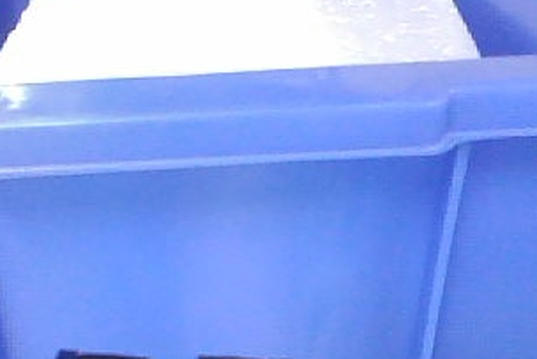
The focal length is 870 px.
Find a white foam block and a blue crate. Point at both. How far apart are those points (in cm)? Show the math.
White foam block: at (188, 25), depth: about 48.1 cm
Blue crate: at (477, 246), depth: about 25.6 cm
Difference in the image plane: about 13.8 cm
Depth difference = 48.1 - 25.6 = 22.5 cm
Straight-line distance = sqrt(difference in the image plane^2 + depth difference^2) = sqrt(13.8^2 + 22.5^2) = 26.4 cm
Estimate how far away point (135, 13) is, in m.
0.505
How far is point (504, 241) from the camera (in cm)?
25.5
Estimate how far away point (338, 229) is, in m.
0.250
